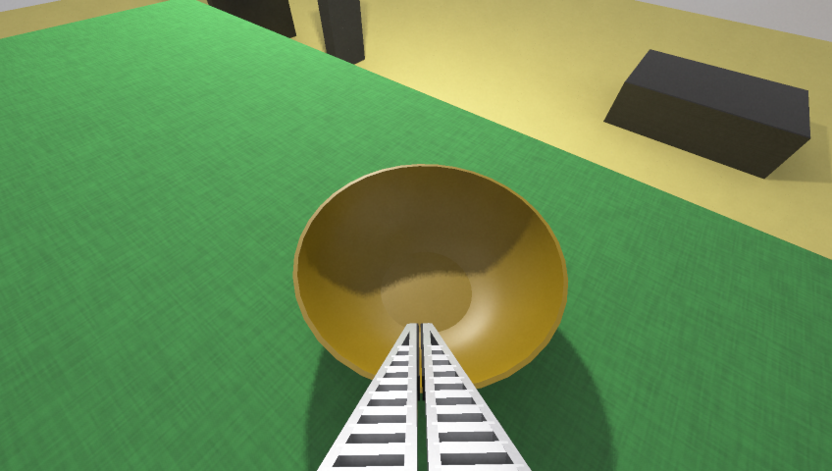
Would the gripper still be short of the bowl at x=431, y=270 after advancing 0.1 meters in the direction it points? yes
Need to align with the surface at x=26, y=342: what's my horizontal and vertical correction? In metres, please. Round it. left: 0.30 meters, down: 0.07 meters
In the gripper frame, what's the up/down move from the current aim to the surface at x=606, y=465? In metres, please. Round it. down: 0.13 meters
